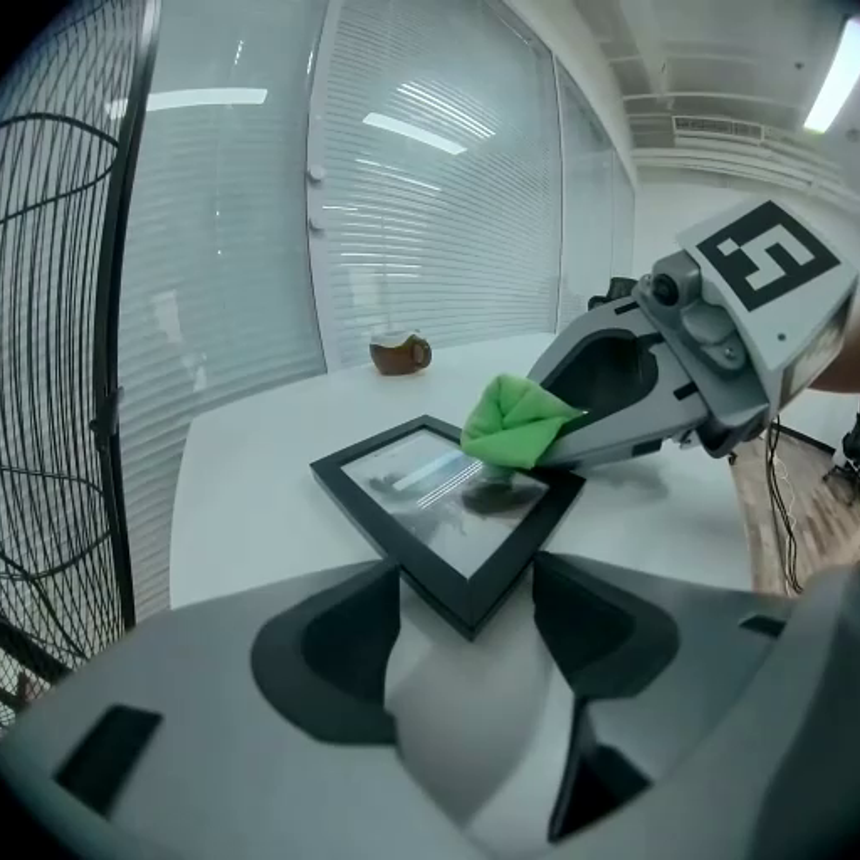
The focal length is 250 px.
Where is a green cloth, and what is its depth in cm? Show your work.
Location: (516, 422)
Edges: (493, 464), (542, 387)
Size in the image = √((542 - 493)² + (464 - 387)²) = 91 px
Actual size ≈ 5.2 cm
Distance from the camera = focal length × actual size / size in the image = 250 × 5.2 / 91 = 14.3 cm
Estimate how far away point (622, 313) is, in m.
0.140
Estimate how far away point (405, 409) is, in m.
0.293
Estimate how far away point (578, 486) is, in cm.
15.0
